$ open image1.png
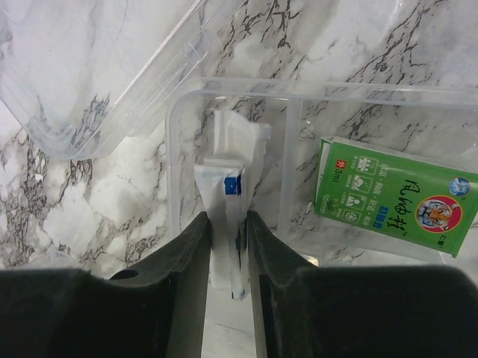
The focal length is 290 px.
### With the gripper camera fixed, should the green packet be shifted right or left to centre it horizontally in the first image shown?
left

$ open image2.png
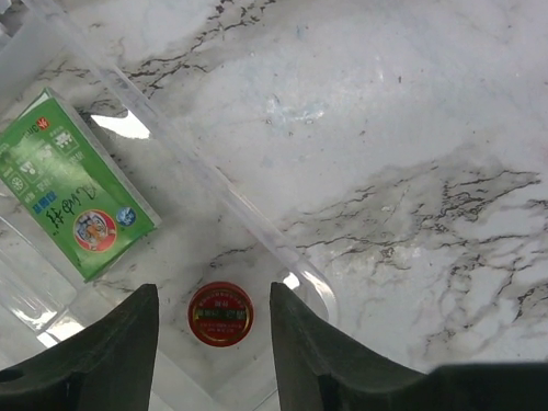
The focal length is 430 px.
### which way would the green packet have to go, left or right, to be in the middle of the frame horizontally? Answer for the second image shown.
right

